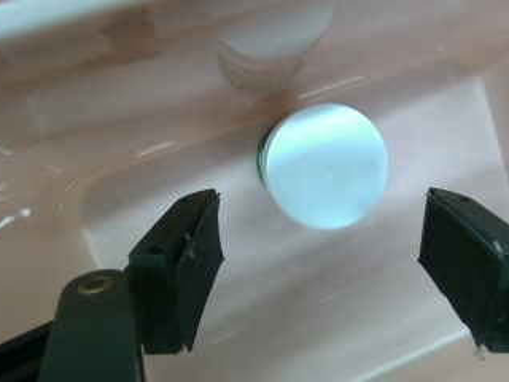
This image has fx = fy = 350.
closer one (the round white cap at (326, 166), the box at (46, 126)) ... the round white cap
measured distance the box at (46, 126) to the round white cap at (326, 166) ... 12.0 cm
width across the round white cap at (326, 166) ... 4.0 cm
